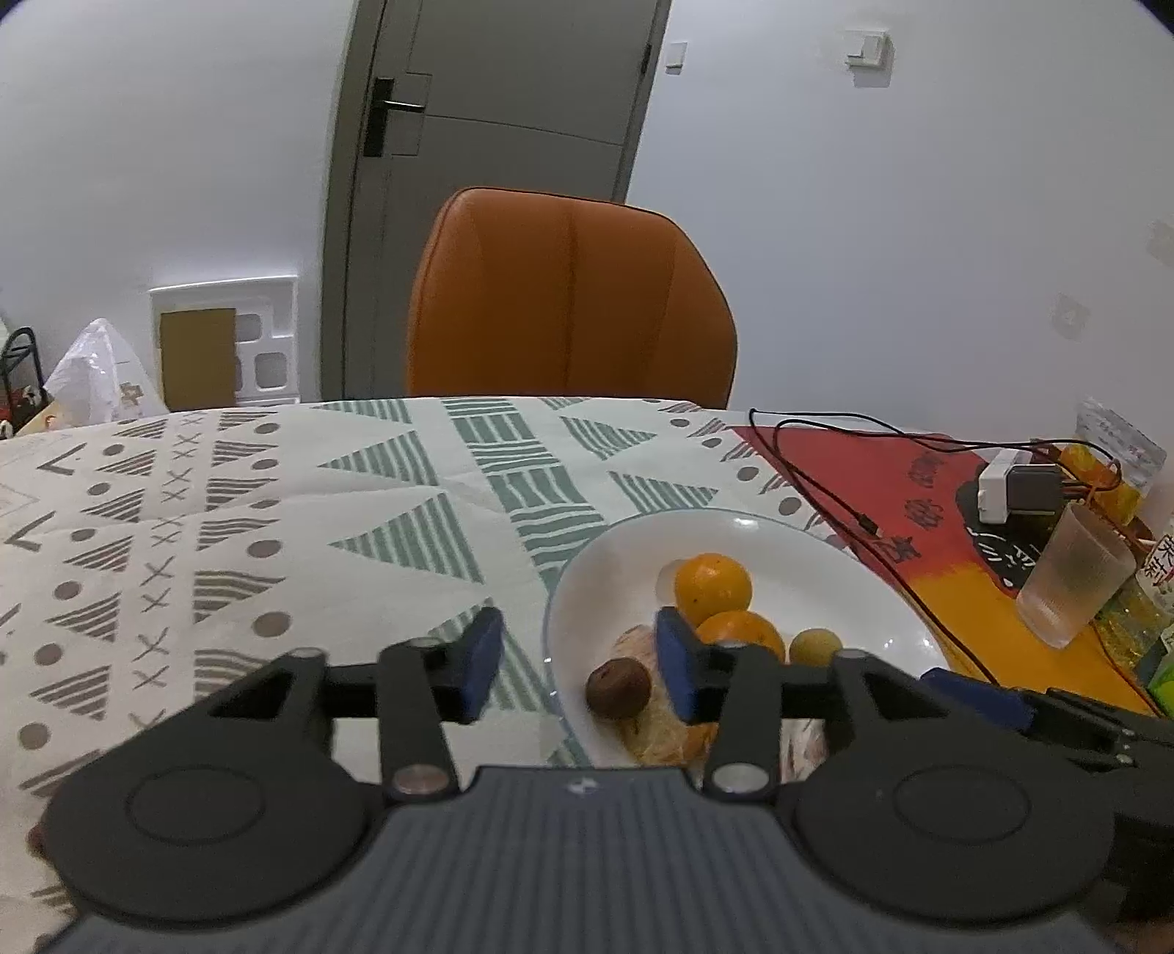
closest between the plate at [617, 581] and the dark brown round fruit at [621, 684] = dark brown round fruit
